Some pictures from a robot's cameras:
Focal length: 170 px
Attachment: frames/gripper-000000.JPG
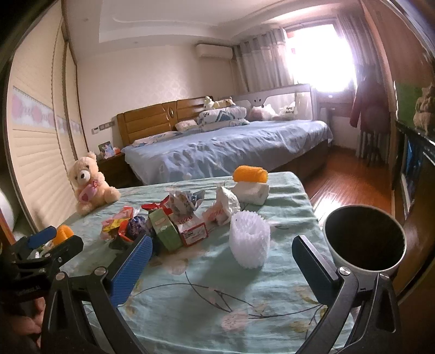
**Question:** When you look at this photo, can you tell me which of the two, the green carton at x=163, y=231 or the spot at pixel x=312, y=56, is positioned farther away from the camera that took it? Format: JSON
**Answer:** {"estimate": "spot at pixel x=312, y=56"}

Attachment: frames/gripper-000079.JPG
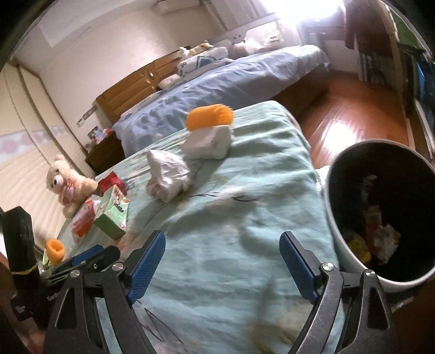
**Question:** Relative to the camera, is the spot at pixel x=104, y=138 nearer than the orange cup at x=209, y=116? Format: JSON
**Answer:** {"estimate": false}

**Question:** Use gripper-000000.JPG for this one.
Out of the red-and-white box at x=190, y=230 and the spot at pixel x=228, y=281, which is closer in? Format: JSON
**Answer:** {"estimate": "spot at pixel x=228, y=281"}

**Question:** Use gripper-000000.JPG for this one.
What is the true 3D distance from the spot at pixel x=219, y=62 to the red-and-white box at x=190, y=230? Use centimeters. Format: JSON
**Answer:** {"estimate_cm": 364.0}

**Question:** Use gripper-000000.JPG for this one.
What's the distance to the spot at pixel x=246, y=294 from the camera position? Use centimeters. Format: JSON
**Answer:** {"estimate_cm": 17.8}

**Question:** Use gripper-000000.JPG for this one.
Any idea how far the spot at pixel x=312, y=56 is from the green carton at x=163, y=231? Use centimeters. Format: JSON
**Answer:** {"estimate_cm": 301.1}

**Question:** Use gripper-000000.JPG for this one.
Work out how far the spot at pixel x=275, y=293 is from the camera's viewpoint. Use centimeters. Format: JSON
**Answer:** {"estimate_cm": 16.9}

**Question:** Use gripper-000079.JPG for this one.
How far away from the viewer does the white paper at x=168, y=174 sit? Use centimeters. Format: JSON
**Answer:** {"estimate_cm": 20.6}

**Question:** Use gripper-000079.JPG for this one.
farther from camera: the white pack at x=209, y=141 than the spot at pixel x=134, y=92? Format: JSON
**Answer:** {"estimate": false}

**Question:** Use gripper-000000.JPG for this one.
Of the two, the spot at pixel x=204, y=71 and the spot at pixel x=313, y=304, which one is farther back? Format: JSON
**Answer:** {"estimate": "spot at pixel x=204, y=71"}

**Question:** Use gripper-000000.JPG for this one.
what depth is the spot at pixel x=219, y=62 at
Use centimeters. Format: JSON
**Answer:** {"estimate_cm": 277.1}

